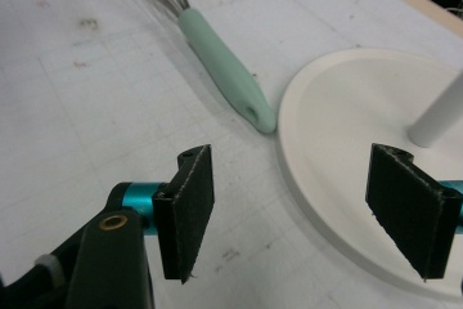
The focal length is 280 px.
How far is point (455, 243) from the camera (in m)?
0.161
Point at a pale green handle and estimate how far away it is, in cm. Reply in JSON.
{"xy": [230, 75], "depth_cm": 20.6}
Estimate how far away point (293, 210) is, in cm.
17.2
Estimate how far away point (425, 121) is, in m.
0.187
